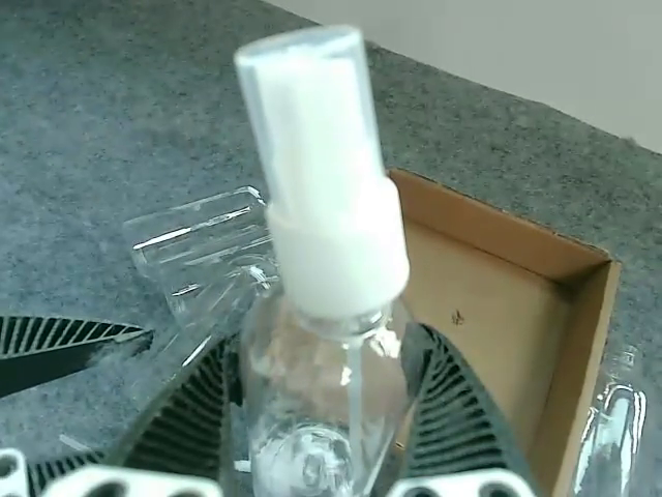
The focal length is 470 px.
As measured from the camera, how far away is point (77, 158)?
355 mm

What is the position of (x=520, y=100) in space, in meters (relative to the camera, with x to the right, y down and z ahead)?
(0.155, -0.129, 0.407)

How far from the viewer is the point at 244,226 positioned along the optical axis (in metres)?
0.327

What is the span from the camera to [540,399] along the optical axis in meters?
0.267

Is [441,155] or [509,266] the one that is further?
[441,155]

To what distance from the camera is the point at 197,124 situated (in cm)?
37.9

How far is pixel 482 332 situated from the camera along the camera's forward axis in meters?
0.288

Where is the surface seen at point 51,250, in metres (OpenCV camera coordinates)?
(-0.194, 0.001, 0.311)

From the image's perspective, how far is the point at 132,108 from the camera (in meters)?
0.386

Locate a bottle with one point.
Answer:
(331, 352)

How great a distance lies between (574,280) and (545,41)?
7.64 inches

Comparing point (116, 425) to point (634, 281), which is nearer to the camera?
point (116, 425)

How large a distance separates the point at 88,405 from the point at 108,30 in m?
0.353

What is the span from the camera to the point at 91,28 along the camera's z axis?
17.39 inches

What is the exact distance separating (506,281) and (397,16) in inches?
10.15

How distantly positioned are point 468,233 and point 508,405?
0.111 meters

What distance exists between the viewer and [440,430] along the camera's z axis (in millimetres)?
89

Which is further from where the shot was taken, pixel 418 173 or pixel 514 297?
pixel 418 173
